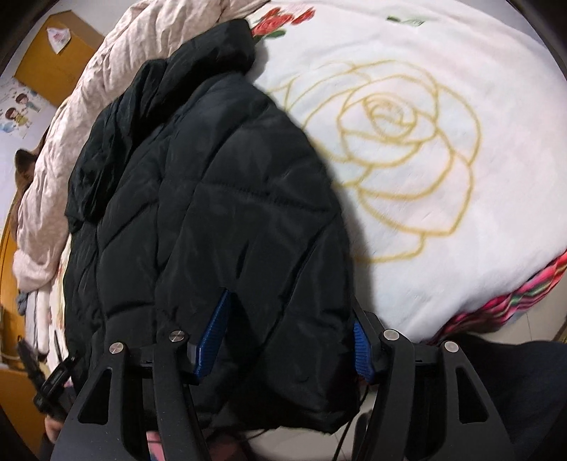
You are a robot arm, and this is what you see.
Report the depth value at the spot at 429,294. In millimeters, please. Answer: 88 mm
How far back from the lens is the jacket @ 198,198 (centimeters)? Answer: 12.6 cm
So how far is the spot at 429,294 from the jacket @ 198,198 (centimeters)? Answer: 14.1 cm
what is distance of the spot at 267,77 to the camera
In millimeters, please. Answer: 191 mm
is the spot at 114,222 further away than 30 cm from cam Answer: no
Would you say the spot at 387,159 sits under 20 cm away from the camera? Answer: yes
